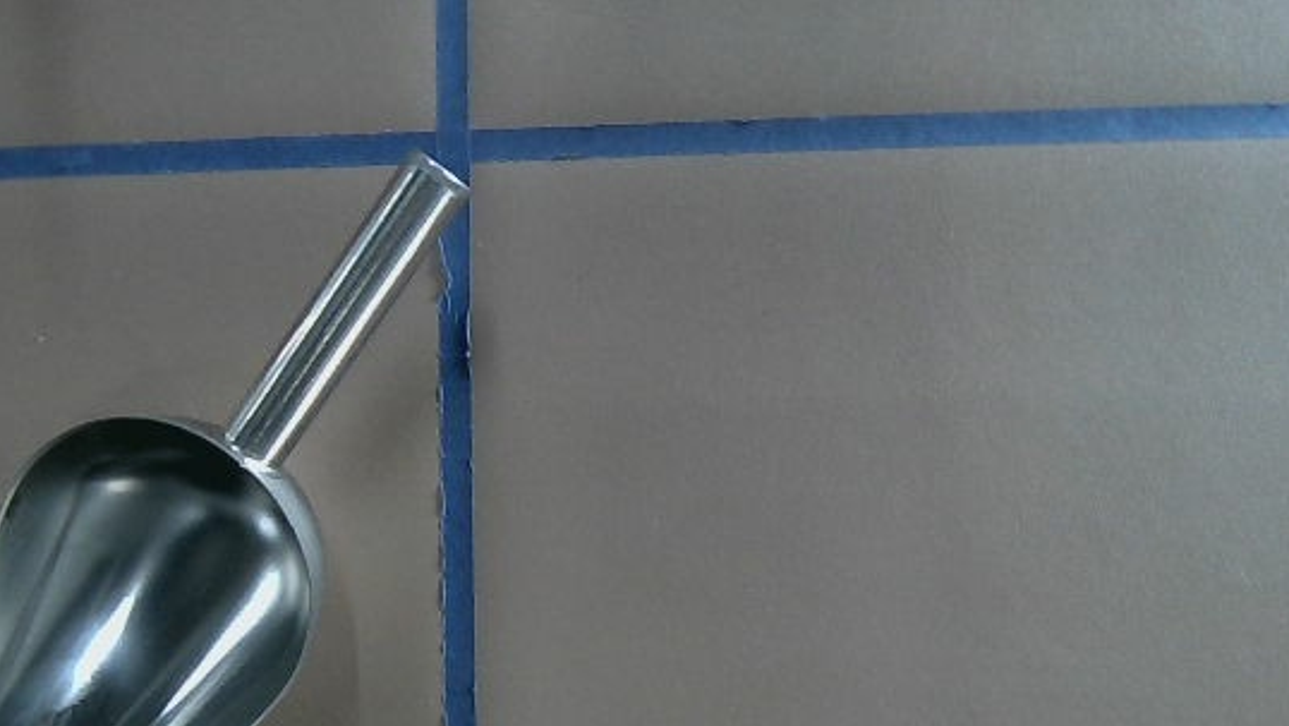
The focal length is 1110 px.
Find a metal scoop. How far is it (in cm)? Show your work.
Pixel: (132, 640)
Edge pixels: (63, 436), (314, 530)
Size in the image = sqrt((314 - 63)^2 + (530 - 436)^2) = 268 px
Real size ≈ 7.6 cm
Depth = focal length * real size / size in the image = 1110 * 7.6 / 268 = 31.5 cm
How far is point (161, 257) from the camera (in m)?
0.351
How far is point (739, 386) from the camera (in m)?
0.342
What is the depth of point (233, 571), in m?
0.319
